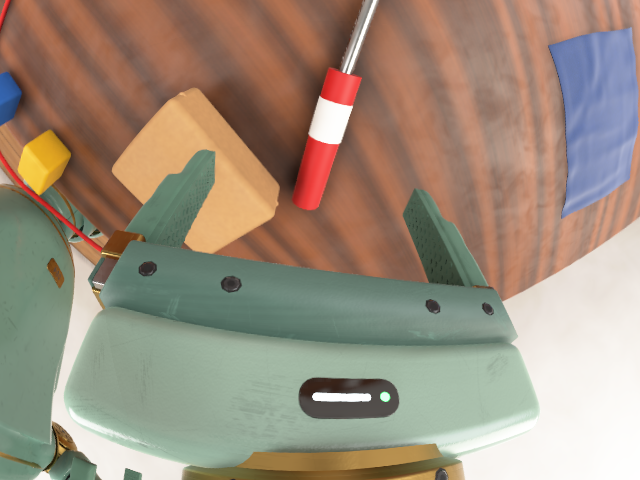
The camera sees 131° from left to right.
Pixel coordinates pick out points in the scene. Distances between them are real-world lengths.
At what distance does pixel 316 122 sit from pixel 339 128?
1.9 cm

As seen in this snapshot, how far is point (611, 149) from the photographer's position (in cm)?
22.5

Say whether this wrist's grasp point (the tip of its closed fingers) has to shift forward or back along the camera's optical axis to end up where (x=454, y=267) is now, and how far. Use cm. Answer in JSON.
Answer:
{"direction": "back", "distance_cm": 4.4}

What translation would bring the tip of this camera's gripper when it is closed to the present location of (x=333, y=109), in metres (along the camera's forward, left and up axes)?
(0.053, -0.013, 0.071)

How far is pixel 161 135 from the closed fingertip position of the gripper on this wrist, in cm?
11.6

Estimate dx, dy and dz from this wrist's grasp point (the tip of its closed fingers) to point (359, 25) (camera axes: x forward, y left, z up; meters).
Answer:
(0.016, -0.032, 0.130)

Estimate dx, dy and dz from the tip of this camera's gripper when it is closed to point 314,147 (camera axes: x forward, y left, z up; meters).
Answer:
(0.077, 0.002, 0.047)

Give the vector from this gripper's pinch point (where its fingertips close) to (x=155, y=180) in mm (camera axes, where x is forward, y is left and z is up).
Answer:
(36, 124, 15)

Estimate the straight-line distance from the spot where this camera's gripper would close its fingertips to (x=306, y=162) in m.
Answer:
0.097

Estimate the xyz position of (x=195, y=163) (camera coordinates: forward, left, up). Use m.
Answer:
(0.119, 0.059, 0.036)

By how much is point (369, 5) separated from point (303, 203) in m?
0.184

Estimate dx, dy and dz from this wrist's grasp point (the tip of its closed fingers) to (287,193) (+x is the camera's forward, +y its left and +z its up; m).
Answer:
(0.136, 0.031, 0.017)

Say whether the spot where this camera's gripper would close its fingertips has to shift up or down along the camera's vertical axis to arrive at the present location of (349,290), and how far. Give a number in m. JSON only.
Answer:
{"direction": "down", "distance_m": 0.043}

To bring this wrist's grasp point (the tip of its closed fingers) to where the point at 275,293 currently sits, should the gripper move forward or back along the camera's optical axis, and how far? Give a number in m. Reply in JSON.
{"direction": "back", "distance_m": 0.089}

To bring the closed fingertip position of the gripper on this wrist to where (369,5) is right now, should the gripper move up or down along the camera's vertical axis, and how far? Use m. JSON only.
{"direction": "up", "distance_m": 0.143}

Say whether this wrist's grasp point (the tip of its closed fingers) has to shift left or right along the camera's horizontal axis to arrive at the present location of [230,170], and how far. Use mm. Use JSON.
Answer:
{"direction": "left", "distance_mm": 61}

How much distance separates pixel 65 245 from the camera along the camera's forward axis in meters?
0.365

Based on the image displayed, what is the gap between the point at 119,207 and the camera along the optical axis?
285mm

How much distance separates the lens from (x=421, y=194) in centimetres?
14.7
